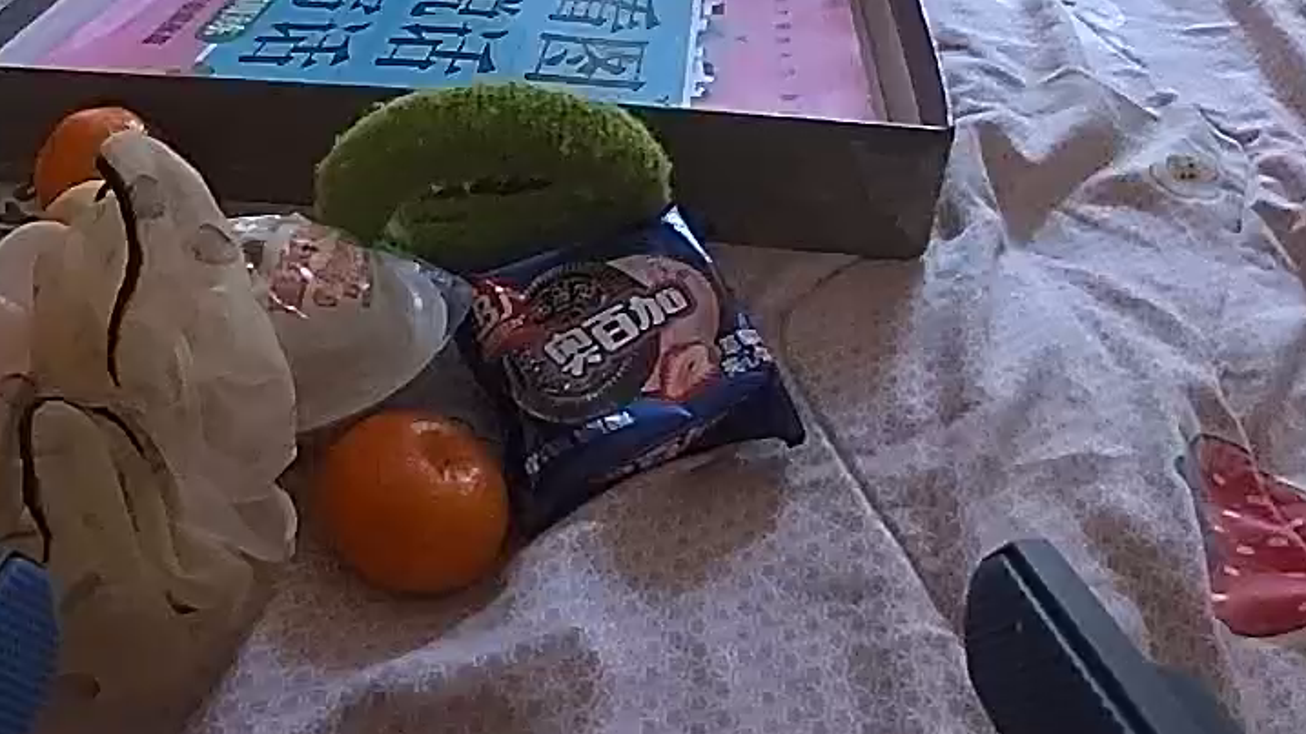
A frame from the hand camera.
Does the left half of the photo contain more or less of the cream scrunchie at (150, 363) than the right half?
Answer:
more
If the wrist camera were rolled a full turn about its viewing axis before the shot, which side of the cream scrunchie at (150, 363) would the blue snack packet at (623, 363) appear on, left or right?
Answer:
right
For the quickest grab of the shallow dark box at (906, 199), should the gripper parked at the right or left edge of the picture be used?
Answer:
right
